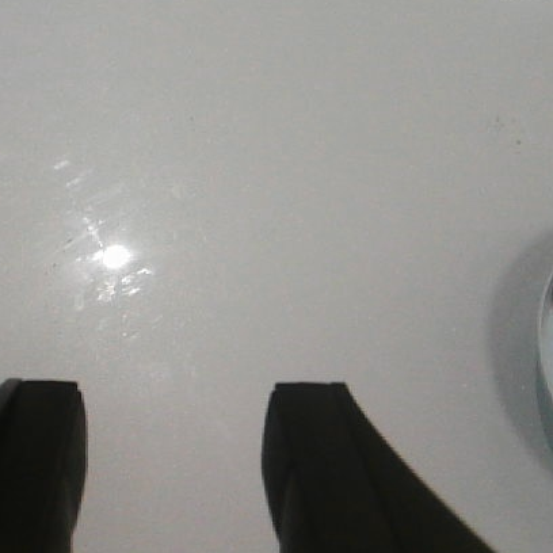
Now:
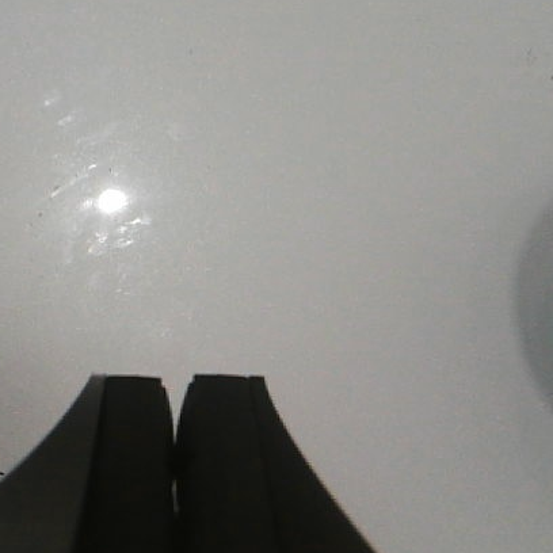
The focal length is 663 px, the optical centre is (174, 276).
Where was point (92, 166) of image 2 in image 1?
[102, 221]
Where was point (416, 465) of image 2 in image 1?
hidden
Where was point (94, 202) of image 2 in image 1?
[103, 254]
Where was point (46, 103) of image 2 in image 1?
[60, 165]
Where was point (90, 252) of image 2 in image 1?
[99, 299]
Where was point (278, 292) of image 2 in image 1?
[272, 335]
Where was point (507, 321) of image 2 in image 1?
[482, 362]
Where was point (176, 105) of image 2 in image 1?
[178, 166]
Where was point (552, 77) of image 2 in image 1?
[518, 142]
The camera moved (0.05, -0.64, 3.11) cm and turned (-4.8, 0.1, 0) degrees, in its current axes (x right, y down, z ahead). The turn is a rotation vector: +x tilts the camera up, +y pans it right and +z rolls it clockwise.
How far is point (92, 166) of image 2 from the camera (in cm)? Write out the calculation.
In image 1: (102, 221)
Lens distortion: small
Without the rotation = (102, 221) rotated by (4.8, -0.1, 0) degrees = (100, 165)
Disparity in x = 100 − 92 = 8 px, too small to triangulate
Depth by eye ≈ 36.7 cm
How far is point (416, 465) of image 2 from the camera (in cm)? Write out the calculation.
In image 1: hidden, so can't triangulate
Depth by eye ≈ 29.9 cm
